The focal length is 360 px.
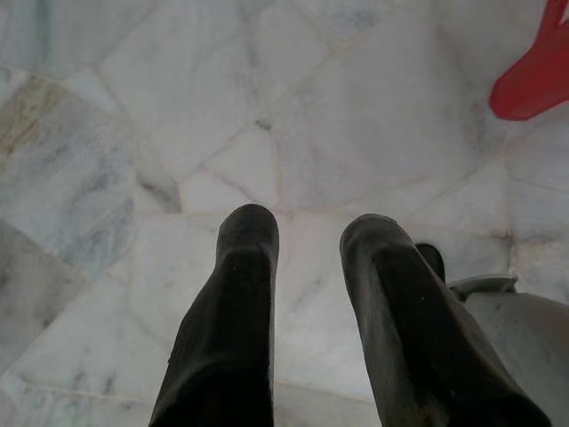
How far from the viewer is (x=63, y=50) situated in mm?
740

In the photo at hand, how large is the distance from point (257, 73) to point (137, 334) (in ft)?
1.800

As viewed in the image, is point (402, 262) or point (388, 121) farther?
point (388, 121)

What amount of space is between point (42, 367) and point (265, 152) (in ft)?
2.127

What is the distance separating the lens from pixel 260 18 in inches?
25.35

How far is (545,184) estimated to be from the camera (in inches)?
22.61

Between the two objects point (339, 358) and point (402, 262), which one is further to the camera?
point (339, 358)

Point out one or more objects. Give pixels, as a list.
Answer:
- stool [535,78]

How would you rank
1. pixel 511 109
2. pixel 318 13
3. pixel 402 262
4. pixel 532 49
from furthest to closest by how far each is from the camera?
pixel 318 13, pixel 511 109, pixel 532 49, pixel 402 262

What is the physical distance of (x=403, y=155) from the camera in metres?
0.608

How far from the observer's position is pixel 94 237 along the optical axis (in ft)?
2.346

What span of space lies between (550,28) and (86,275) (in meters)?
0.866

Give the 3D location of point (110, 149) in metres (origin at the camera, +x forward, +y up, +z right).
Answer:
(0.708, 0.135, -0.359)

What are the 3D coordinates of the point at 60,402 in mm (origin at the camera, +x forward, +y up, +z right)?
(737, -381, -475)

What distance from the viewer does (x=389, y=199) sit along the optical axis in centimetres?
61.2

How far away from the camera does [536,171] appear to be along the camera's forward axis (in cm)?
57.6

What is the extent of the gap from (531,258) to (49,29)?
1.031 metres

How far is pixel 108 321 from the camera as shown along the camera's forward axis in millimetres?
711
